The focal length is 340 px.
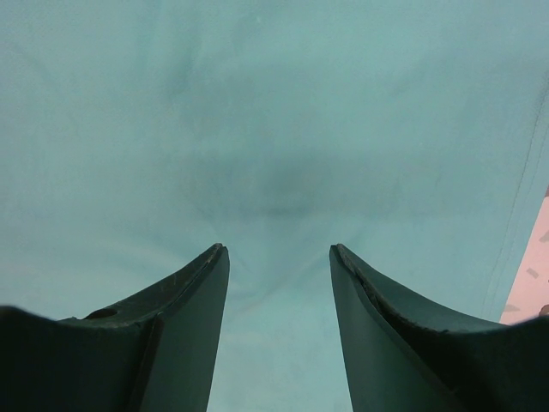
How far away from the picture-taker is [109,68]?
16.9cm

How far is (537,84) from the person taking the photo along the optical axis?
0.182 metres

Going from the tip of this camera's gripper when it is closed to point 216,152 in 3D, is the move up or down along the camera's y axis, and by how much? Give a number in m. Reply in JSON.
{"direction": "up", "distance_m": 0.050}

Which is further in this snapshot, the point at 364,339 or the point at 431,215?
the point at 431,215

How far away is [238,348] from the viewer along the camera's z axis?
0.237 m

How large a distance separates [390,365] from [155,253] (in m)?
0.171

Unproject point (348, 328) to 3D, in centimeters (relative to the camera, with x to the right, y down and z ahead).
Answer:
(2.2, 3.9, 11.1)

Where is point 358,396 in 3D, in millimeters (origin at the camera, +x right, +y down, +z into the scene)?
(23, 54, 98)

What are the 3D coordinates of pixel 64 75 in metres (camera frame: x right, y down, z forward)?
(-0.110, -0.069, 0.169)

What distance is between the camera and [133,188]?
192 mm

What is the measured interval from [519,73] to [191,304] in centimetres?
20.2

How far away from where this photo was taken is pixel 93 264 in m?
0.208

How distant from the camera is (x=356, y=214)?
0.205 metres

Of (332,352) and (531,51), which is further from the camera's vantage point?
(332,352)

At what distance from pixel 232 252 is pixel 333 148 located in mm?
87

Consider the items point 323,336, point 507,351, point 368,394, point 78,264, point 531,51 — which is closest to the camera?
point 507,351

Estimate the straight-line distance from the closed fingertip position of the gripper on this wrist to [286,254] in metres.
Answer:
0.064

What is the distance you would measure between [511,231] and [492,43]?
0.115m

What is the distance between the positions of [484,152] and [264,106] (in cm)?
13.0

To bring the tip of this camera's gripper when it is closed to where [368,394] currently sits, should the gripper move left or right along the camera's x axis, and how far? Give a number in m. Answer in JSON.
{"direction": "right", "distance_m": 0.024}

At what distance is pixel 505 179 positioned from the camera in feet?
0.660

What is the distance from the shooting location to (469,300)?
232mm

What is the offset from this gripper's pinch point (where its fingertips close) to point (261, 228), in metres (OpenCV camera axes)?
(-0.011, -0.007, 0.056)

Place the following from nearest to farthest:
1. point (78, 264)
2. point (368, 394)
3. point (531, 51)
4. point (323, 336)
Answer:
point (368, 394) → point (531, 51) → point (78, 264) → point (323, 336)

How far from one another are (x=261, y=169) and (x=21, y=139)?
13.0cm

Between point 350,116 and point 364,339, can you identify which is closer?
point 364,339

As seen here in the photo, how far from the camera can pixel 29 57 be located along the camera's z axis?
0.541ft
